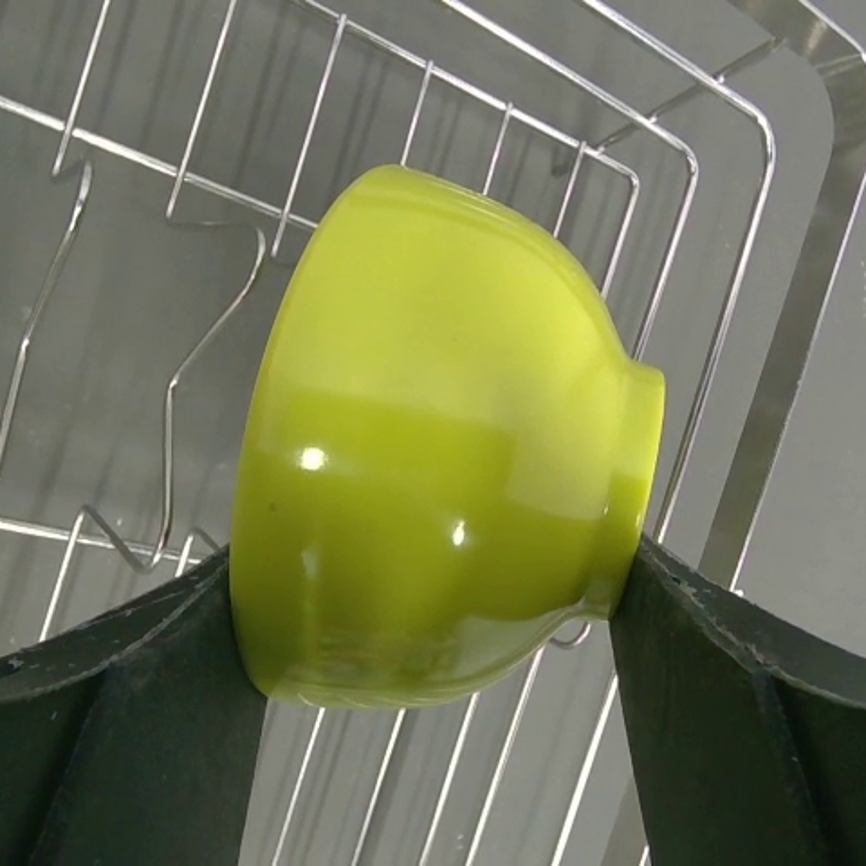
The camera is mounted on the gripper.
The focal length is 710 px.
Are my fingertips within 8 centimetres of the dish rack at (112,172)? (yes/no)
Answer: No
how much to nudge the hand left or right for the yellow-green bowl at (453,437)
Answer: Right by 0.2 centimetres
